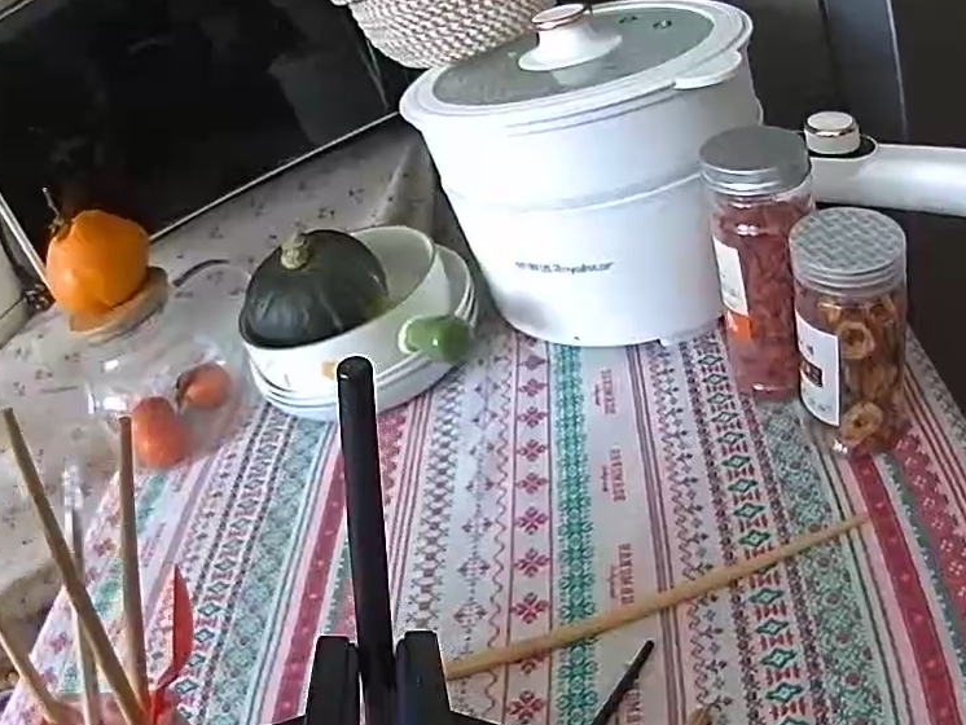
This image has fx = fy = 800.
Q1. If you push the squash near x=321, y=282 toward the centre of the photo, on which side of it are you, left or right?
A1. left

Q2. If someone looks at this photo as it is, which side, left or right, should they search for the squash?
A2. left

